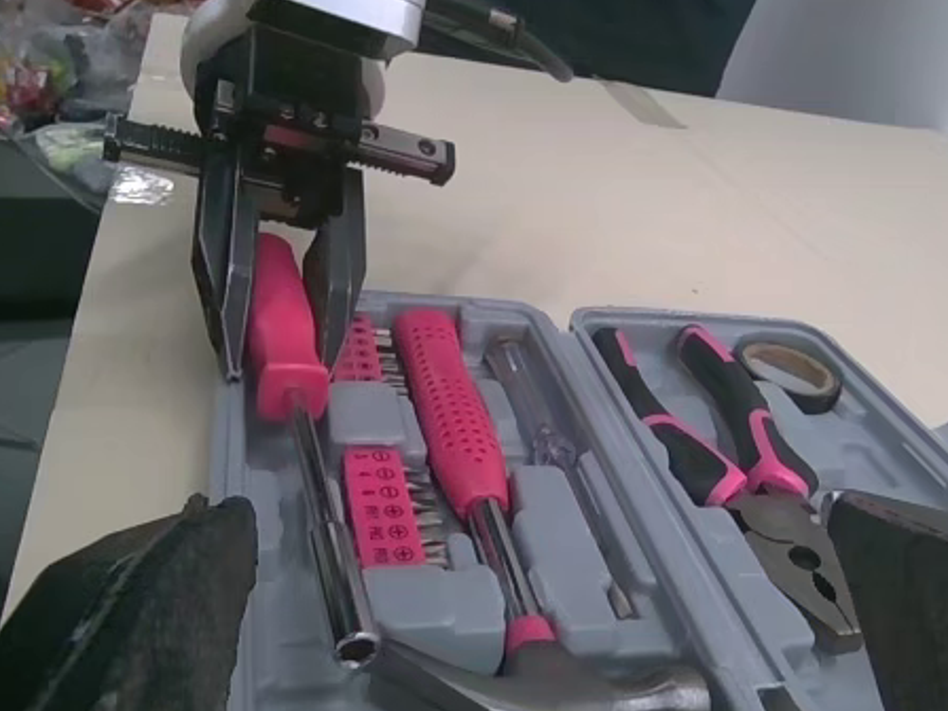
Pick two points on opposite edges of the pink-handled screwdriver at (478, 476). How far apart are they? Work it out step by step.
Physical span: about 1.8 cm
Endpoints: (442, 489), (505, 468)
Span in the image = sqrt((505 - 442)^2 + (489 - 468)^2) = 66 px
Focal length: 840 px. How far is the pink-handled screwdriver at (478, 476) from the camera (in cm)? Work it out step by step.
Distance = focal length * physical span / span in the image = 840 * 1.8 / 66 = 22.9 cm
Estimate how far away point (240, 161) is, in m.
0.249
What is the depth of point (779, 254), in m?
0.489
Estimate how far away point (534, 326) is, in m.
0.310
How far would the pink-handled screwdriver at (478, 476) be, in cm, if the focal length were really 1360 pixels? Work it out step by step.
Distance = focal length * physical span / span in the image = 1360 * 1.8 / 66 = 37.1 cm
